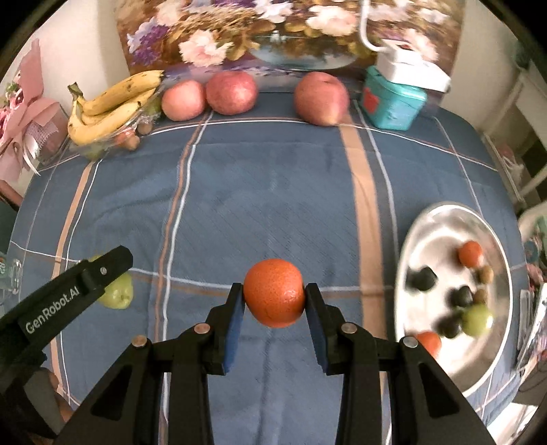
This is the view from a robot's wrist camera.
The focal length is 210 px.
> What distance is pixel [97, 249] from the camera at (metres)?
Roughly 0.202 m.
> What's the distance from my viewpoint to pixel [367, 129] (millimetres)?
Roughly 259 mm.
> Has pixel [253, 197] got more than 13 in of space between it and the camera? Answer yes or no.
No.
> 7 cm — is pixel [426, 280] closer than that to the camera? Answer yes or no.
No.
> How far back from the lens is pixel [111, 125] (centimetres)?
Roughly 21.3 cm.
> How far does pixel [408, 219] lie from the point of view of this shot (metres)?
Roughly 0.204 m.
